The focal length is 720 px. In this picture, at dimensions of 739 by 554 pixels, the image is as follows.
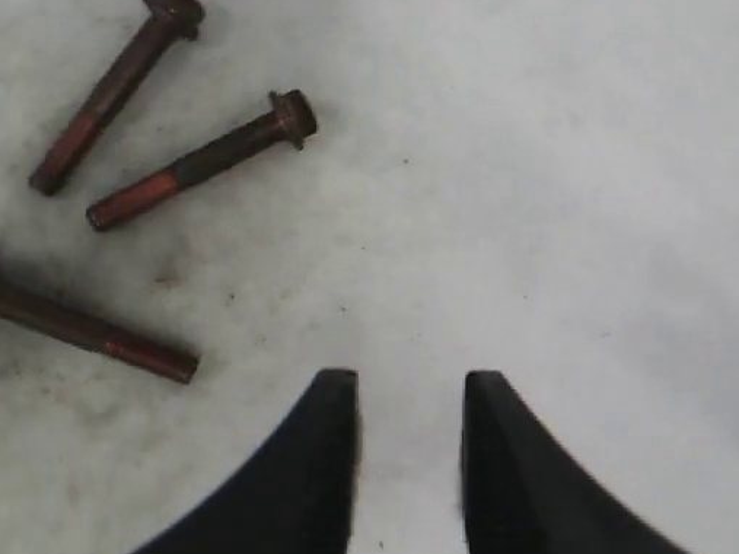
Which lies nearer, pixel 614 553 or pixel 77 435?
pixel 614 553

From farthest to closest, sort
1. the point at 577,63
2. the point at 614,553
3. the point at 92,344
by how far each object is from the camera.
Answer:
the point at 577,63 > the point at 92,344 > the point at 614,553

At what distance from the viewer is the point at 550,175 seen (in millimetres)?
250

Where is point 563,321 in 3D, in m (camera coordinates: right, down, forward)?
(0.066, 0.015, 0.247)

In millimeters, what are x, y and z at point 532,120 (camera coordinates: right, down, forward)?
(58, -56, 250)

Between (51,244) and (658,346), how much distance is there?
201 millimetres

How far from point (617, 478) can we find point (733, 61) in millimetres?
160

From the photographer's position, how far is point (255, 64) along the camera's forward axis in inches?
9.22

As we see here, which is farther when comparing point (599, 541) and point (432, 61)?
point (432, 61)

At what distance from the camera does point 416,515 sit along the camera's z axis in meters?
0.234

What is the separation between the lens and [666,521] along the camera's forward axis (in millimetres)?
247

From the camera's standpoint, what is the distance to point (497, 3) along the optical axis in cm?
25.0

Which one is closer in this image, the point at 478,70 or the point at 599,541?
the point at 599,541

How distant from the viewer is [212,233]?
0.229 m

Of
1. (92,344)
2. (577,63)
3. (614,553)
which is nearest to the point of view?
(614,553)

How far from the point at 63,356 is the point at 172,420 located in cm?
3.7

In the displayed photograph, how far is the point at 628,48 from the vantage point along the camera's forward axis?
25.9 cm

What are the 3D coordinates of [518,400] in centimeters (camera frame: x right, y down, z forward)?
(2.1, 1.7, 10.3)

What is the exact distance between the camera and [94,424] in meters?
0.221

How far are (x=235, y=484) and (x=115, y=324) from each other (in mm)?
151

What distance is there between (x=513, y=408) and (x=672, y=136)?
194mm

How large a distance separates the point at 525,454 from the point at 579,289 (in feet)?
0.551

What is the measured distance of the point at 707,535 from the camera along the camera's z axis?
0.815ft
